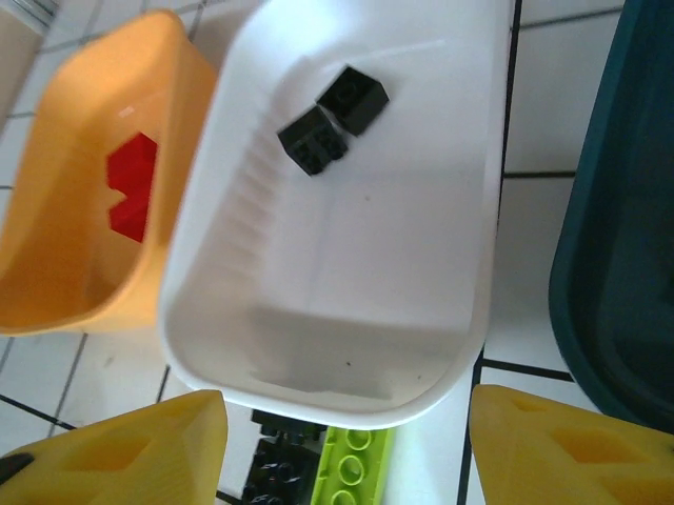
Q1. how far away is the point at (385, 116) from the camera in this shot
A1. Looking through the camera, the point at (385, 116) is about 26.6 centimeters away.

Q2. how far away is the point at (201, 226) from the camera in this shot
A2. Looking through the camera, the point at (201, 226) is about 23.4 centimeters away.

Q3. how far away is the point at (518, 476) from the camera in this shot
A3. Looking through the camera, the point at (518, 476) is about 6.9 centimeters away.

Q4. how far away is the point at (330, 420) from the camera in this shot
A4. Looking through the camera, the point at (330, 420) is about 15.6 centimeters away.

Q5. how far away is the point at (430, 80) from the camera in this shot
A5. Looking through the camera, the point at (430, 80) is about 25.9 centimeters away.

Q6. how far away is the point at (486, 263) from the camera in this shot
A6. Looking through the camera, the point at (486, 263) is about 14.8 centimeters away.

